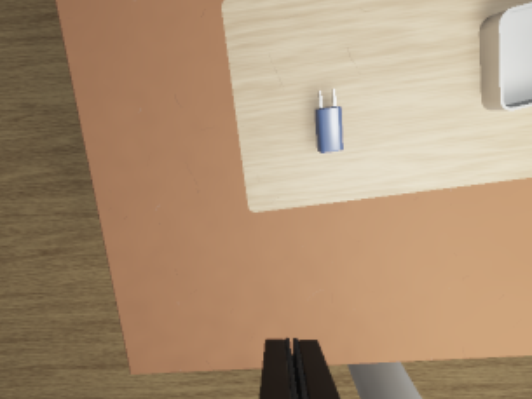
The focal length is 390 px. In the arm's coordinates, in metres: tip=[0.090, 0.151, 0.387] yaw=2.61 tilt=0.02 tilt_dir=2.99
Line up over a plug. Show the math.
Plug: at (329, 127)
Spot straight below the gripper: (261, 174)
Gap right in the picture ≈ 0.061 m
Gap up in the picture ≈ 0.048 m
Picture right, in the arm's axes = (cos(yaw), sin(yaw)) = (cos(2.61), sin(2.61)) = (-0.862, 0.507)
Picture up, in the arm's axes = (-sin(yaw), cos(yaw)) = (-0.507, -0.862)
Move = gap right × picture right + gap up × picture up = 0.061 × (-0.862, 0.507) + 0.048 × (-0.507, -0.862) = (-0.077, -0.010) m
Target = tip + move = (0.090, 0.151) + (-0.077, -0.010) = (0.013, 0.141) m
Length of the move = √((-0.077)² + (-0.010)²) = 0.078 m
Lined up before moving (within 0.02 m)? 0.078 ≥ 0.02, so no
